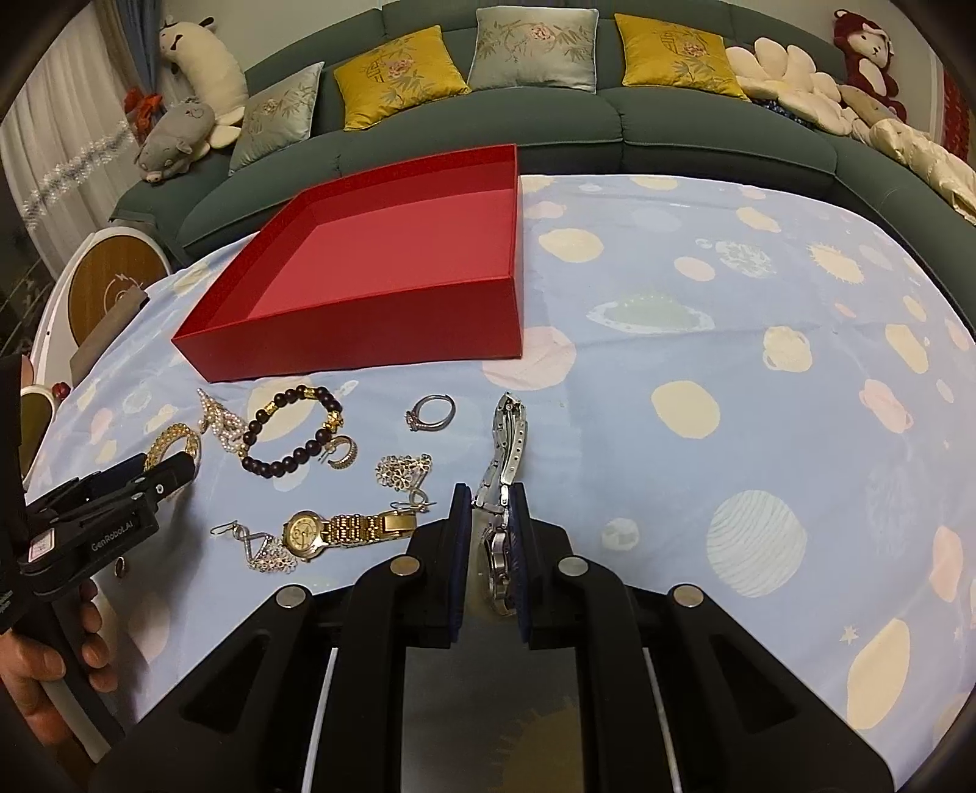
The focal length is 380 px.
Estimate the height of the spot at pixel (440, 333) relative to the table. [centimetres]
2.1

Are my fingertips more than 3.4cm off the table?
No.

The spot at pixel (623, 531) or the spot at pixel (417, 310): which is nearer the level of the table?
spot at pixel (623, 531)

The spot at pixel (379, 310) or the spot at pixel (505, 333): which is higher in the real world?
spot at pixel (379, 310)

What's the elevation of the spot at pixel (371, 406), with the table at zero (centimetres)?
0.0

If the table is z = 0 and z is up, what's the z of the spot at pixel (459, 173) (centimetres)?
2.6

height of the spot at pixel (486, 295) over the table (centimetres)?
4.2

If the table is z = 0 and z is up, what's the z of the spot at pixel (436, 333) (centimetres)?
2.1

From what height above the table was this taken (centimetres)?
14.1

